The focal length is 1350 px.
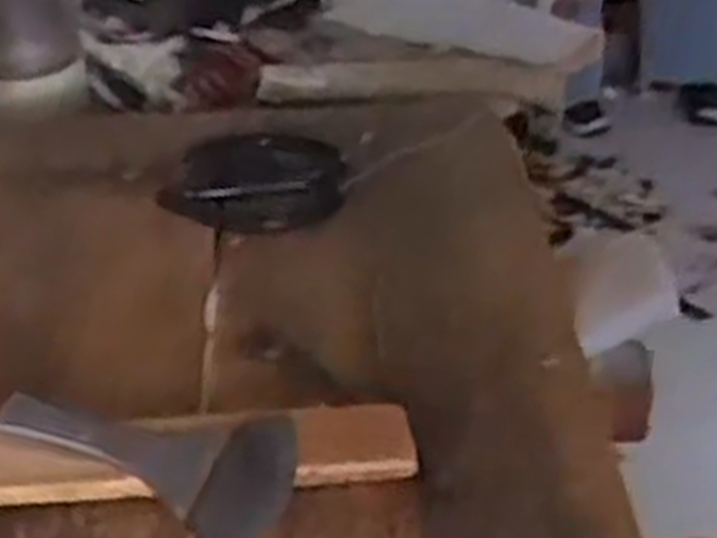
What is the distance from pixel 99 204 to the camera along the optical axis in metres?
0.794

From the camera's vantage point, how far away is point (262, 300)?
2.351ft

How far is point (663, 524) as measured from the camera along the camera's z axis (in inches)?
67.76

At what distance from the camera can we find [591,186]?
2368 millimetres

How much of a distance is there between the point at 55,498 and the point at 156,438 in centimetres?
5.2

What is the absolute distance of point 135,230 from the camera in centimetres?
77.2

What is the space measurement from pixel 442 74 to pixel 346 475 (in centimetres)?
45.3

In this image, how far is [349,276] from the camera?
2.442 feet

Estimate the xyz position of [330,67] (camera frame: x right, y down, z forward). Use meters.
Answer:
(-0.022, -0.143, 0.975)

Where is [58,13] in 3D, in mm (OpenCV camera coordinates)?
(-219, -186, 974)

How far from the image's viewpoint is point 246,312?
0.708 meters

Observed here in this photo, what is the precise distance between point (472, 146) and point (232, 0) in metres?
0.288

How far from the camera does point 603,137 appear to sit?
97.95 inches

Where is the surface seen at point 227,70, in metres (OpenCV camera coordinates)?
(-0.100, -0.147, 1.012)

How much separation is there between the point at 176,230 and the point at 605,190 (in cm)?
167.8

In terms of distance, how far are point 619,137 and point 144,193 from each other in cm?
179.5

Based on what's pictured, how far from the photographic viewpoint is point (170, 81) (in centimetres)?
101.5

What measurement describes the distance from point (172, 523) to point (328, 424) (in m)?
0.086
